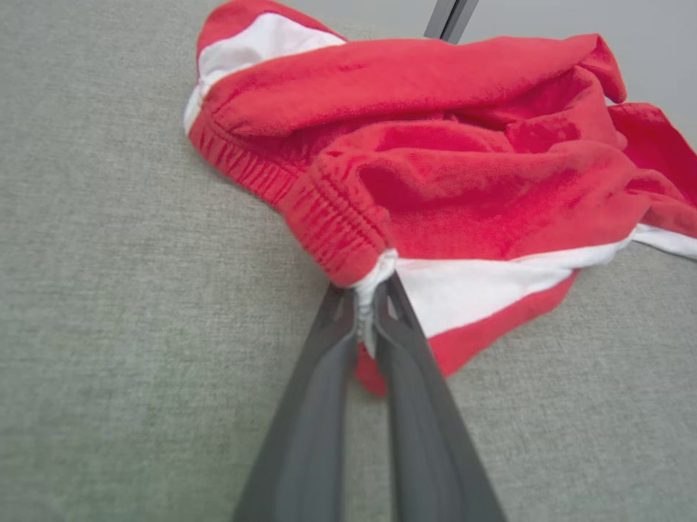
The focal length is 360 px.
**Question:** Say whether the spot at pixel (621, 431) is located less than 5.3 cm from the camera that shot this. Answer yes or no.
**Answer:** No.

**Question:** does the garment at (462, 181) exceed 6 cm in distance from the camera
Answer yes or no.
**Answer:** Yes.

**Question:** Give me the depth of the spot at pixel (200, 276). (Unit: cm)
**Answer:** About 11.9 cm.

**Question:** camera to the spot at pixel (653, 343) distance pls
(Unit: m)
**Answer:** About 0.146 m.

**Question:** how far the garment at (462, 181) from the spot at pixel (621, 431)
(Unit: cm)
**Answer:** About 11.0 cm.

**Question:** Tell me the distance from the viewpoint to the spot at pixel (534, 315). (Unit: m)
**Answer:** About 0.129 m.

